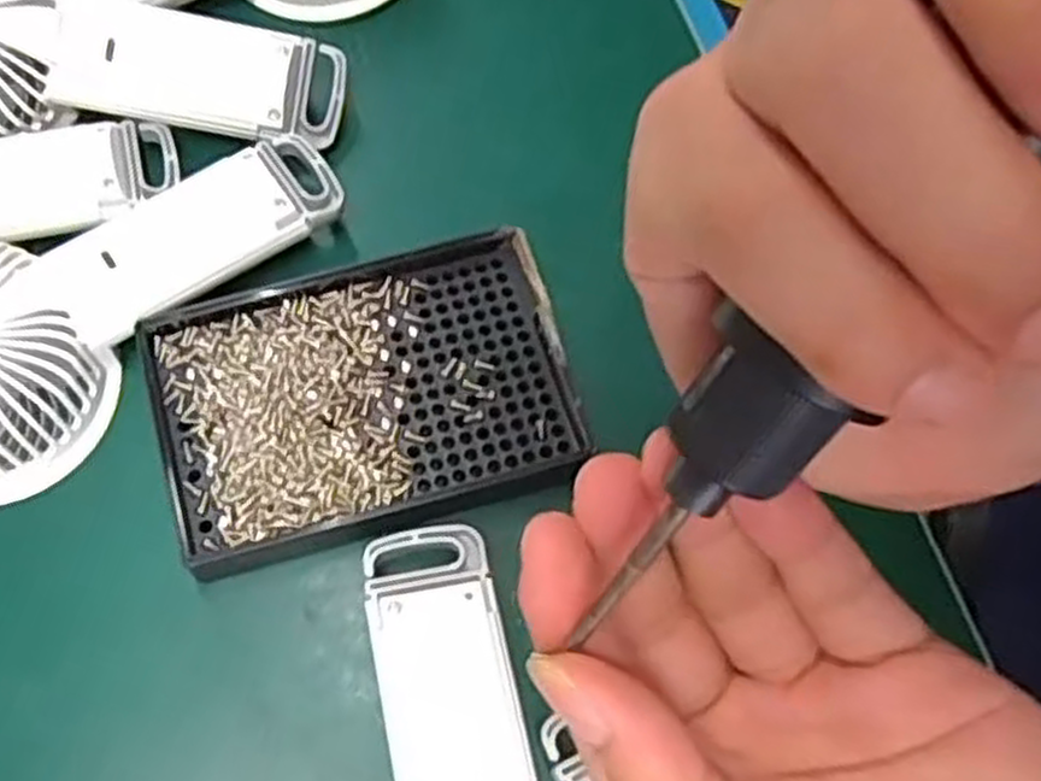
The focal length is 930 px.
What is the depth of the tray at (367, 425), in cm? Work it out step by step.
Edge pixels: (161, 455), (564, 346)
Real size: about 14.1 cm
Size in pixels = sqrt((564 - 161)^2 + (455 - 346)^2) = 417 px
Depth = focal length * real size / size in pixels = 930 * 14.1 / 417 = 31.4 cm
